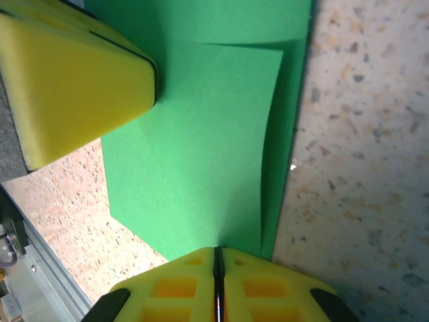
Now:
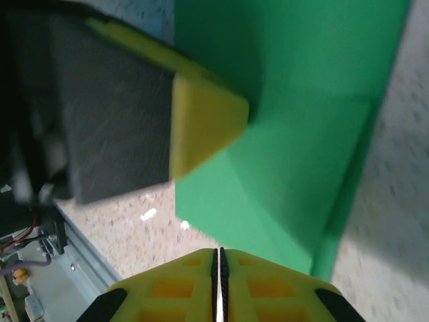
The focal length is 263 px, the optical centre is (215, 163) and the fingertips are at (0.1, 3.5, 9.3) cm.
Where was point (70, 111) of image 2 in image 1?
out of view
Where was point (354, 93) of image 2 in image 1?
[271, 41]
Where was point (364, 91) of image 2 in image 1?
[283, 36]
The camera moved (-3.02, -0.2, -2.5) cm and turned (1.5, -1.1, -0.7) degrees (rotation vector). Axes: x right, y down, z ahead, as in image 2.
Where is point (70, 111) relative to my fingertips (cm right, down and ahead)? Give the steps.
Match in image 1: out of view, so can't triangulate
Depth by eye ~ 7.4 cm
Right of the camera = (x - centre x) * depth / focal length = (70 - 215) * 7.4 / 263 = -4.1 cm
Down from the camera = (y - centre y) * depth / focal length = (111 - 163) * 7.4 / 263 = -1.5 cm
Offset = (right, down, depth) - fingertips = (-4.1, -1.5, 7.4) - (0.1, 3.5, 9.3) = (-4.2, -5.0, -1.9) cm
Between the fingers? no
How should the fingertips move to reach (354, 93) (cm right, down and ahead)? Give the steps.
Match in image 1: (271, 41)
Lens distortion: small
Without the rotation = (271, 41) rotated by (-1.5, 1.1, 0.7) degrees = (277, 49)
Disparity in x = 277 - 354 = -77 px
Pixels from centre = 277 - 215 = 62 px
Depth = (focal length * move right - pixels from centre * move ahead) / disparity = (263 * (-3.02) - 62 * (-2.5)) / (-77) = (-794.26 - (-155)) / (-77) = -639.26 / (-77) = 8.3 cm
Right of the camera = (x - centre x) * depth / focal length = (354 - 215) * 8.3 / 263 = 4.4 cm
Down from the camera = (y - centre y) * depth / focal length = (93 - 163) * 8.3 / 263 = -2.2 cm
Offset = (right, down, depth) - fingertips = (4.4, -2.2, 8.3) - (0.1, 3.5, 9.3) = (4.3, -5.7, -1.0) cm
Between the fingers? no
